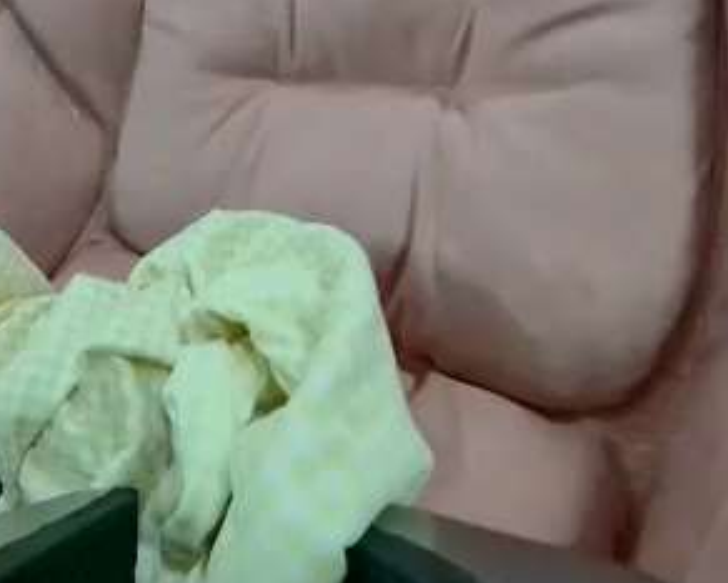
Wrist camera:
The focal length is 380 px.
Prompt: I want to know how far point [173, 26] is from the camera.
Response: 204 mm

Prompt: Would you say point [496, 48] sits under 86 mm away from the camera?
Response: No

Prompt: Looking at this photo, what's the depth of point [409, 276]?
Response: 191 mm

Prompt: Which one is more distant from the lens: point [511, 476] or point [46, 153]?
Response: Point [46, 153]

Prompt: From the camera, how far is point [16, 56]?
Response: 166 mm

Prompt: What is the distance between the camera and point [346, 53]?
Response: 198 mm

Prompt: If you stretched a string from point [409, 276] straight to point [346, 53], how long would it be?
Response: 125 mm

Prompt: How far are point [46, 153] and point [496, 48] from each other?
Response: 276 mm

